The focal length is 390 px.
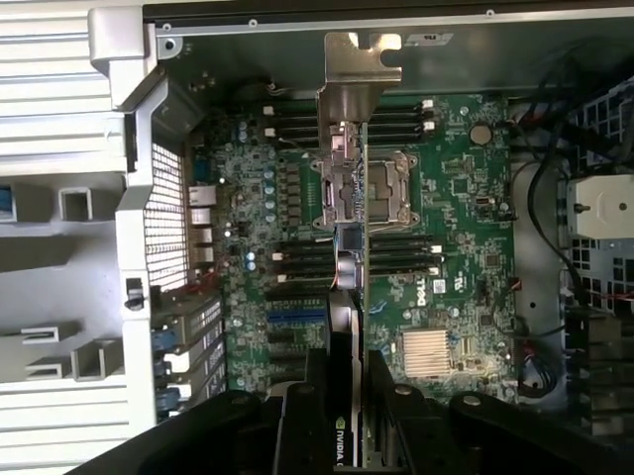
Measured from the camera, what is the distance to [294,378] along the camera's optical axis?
1.236 feet

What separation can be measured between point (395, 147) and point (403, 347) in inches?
7.55

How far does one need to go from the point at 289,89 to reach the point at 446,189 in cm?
17.4

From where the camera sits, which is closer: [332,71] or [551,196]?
[332,71]

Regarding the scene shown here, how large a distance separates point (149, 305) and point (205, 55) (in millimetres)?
164

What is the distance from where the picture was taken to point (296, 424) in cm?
9.5

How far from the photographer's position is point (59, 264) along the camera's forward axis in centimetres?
38.6

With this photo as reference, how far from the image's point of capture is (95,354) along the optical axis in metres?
0.379

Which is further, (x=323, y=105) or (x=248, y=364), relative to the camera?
(x=248, y=364)

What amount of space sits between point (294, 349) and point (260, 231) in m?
0.119

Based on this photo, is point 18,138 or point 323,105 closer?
point 323,105

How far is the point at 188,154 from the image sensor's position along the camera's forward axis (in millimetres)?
358

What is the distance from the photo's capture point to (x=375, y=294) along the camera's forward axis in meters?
0.378

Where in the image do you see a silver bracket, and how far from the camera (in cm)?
(359,80), 12.9 cm

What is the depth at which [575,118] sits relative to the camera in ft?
1.223

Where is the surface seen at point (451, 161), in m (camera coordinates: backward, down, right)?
(-0.375, -0.077, 0.128)

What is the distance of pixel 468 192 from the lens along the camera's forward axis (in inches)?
14.83

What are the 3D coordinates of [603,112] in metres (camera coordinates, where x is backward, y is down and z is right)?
(-0.336, -0.112, 0.248)
